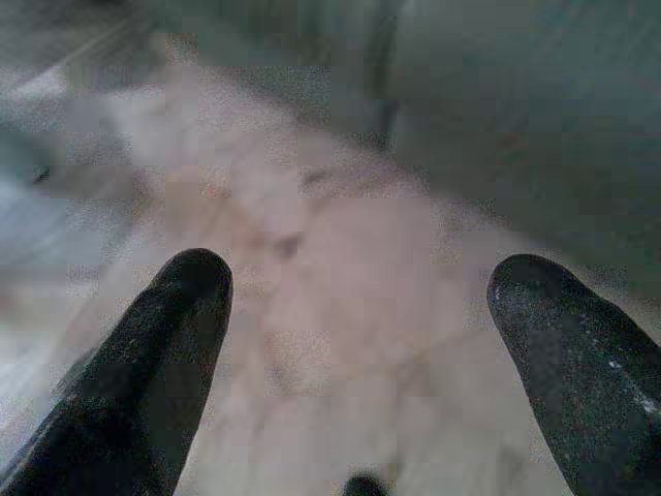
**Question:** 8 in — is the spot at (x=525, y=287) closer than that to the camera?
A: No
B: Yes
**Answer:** B: Yes

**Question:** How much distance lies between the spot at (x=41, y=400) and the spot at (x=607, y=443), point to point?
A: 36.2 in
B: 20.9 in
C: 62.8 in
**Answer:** A: 36.2 in

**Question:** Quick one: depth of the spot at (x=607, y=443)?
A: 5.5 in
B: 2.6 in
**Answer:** B: 2.6 in

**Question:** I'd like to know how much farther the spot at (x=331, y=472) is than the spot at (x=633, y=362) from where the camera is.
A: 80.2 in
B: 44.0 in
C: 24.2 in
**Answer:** C: 24.2 in

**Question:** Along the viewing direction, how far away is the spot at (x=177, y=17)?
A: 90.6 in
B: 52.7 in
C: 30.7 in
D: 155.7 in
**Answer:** C: 30.7 in

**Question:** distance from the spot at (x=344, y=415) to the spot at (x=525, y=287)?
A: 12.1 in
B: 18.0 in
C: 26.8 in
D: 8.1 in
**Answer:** C: 26.8 in

